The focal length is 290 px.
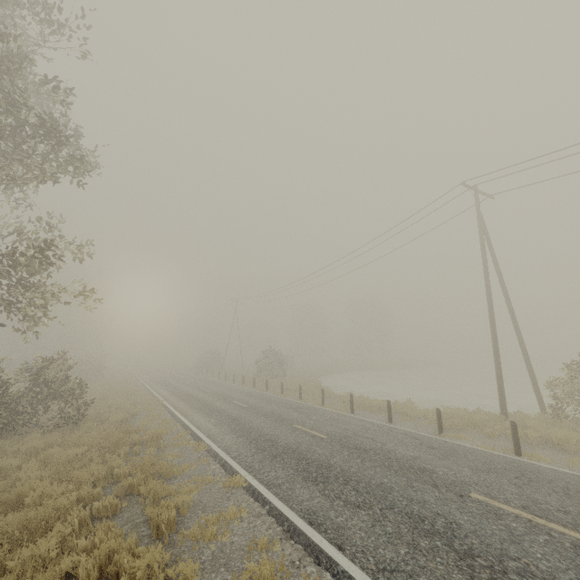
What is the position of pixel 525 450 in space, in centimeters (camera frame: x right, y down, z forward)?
(794, 543, 980)

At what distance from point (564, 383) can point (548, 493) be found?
8644mm

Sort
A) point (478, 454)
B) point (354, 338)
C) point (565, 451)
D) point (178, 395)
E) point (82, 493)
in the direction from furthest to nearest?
point (354, 338), point (178, 395), point (565, 451), point (478, 454), point (82, 493)

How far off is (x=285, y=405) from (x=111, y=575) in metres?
13.0

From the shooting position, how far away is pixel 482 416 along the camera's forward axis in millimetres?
12523

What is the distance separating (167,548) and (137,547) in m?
0.59

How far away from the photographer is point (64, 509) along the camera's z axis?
6.18m

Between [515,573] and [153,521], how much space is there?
20.4 ft

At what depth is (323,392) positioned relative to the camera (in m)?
18.0

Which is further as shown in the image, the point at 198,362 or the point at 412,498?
the point at 198,362

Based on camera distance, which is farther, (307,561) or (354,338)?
(354,338)

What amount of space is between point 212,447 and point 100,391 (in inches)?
842

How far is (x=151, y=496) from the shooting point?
6.65 metres

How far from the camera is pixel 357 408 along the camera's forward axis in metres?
17.1

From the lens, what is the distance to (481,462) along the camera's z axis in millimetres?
8320

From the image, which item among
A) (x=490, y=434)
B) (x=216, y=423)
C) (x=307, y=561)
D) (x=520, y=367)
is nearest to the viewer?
(x=307, y=561)

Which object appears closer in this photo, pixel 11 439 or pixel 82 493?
pixel 82 493

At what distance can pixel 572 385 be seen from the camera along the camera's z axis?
41.0 feet

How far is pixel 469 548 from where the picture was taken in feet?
15.8

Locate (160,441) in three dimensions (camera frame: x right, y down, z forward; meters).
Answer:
(-4.74, 5.57, 10.65)

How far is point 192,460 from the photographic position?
379 inches

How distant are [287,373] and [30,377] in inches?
1067
